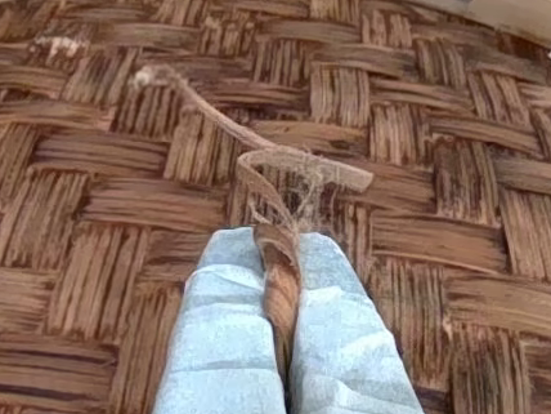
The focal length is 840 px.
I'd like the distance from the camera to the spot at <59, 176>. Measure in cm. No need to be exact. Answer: It's about 18 cm away.
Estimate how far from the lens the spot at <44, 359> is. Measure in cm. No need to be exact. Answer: It's roughly 14 cm from the lens.
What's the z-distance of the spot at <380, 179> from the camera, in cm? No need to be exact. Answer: 19 cm or so.
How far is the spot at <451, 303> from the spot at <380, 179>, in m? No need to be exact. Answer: Around 0.04 m.
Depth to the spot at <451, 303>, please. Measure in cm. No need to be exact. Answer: The depth is 17 cm.
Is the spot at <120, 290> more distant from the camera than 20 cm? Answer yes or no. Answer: No
